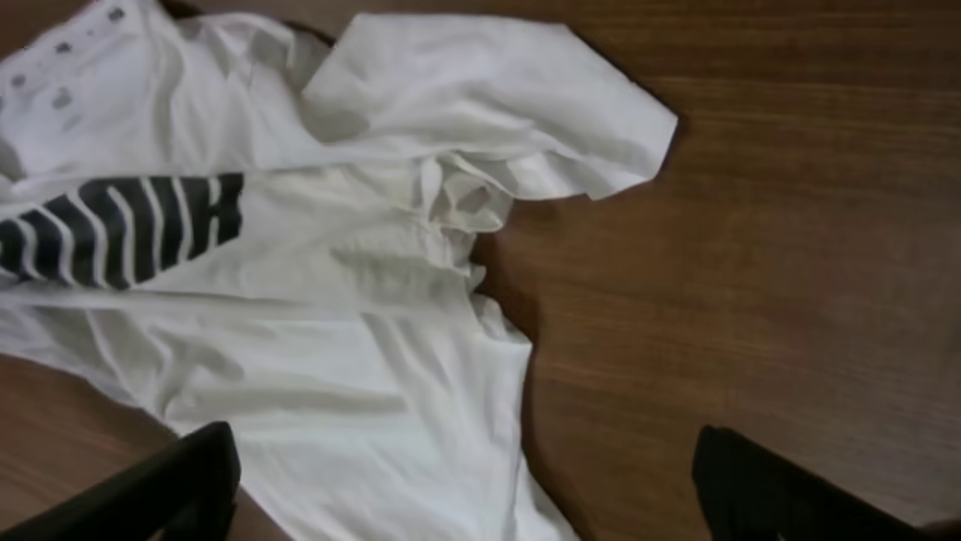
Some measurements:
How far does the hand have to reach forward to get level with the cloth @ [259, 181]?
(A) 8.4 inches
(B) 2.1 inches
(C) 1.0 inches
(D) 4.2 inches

A

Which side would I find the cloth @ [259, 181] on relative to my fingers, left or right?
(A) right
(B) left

B

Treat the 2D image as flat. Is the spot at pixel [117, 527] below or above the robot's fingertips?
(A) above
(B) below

B

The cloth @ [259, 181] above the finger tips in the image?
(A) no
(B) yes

B

